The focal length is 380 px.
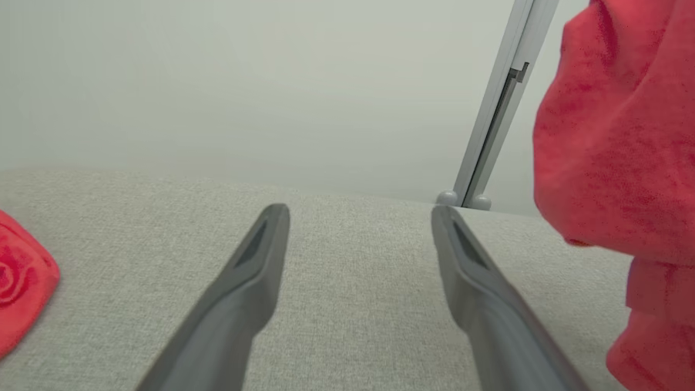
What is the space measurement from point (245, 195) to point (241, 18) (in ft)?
1.149

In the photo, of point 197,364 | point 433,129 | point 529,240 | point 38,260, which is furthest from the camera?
point 433,129

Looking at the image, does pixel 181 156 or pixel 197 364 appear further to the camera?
pixel 181 156

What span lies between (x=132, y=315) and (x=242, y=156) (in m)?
0.496

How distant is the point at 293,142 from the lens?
69.9 centimetres

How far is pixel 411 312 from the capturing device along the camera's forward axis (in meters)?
0.273

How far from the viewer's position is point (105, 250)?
0.969 feet

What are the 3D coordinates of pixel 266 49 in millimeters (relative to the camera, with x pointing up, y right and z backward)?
(240, -132, -623)

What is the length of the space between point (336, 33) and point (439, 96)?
20.4 centimetres

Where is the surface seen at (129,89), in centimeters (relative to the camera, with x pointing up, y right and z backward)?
(18.4, -37.7, -66.4)

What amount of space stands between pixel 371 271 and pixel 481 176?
0.499 metres

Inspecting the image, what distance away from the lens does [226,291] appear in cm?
7.7

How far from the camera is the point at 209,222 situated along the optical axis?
0.346 metres

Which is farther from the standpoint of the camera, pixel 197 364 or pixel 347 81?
pixel 347 81

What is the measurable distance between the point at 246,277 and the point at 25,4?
79.0cm

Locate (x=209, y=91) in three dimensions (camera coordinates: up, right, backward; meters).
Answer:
(0.180, -0.238, -0.660)

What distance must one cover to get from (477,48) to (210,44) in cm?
43.9

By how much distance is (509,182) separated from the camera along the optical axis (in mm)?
734

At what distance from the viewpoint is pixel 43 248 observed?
0.273 metres

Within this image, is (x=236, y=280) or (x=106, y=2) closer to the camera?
(x=236, y=280)

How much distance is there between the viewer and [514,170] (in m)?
0.719

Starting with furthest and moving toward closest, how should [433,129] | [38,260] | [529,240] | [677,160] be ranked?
[433,129] > [529,240] > [38,260] > [677,160]

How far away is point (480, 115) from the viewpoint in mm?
668
